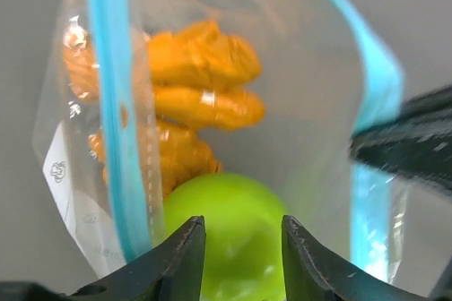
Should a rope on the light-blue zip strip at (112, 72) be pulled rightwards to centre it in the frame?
yes
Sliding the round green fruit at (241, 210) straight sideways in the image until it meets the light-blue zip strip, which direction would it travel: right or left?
left
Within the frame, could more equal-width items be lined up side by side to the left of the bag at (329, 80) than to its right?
yes
